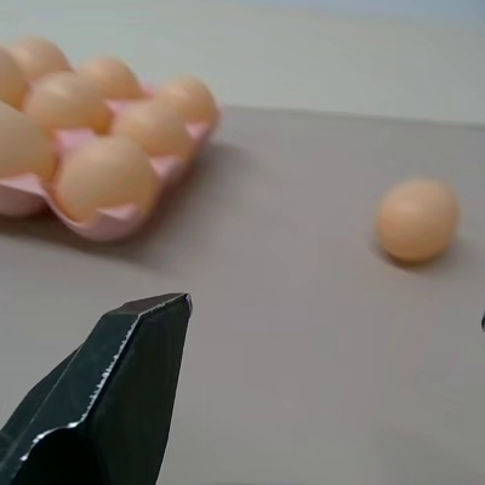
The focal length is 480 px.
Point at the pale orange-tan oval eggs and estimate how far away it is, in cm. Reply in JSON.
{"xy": [417, 220], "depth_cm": 22.9}
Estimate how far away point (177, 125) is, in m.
0.256
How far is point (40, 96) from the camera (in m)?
0.249
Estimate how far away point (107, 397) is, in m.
0.060
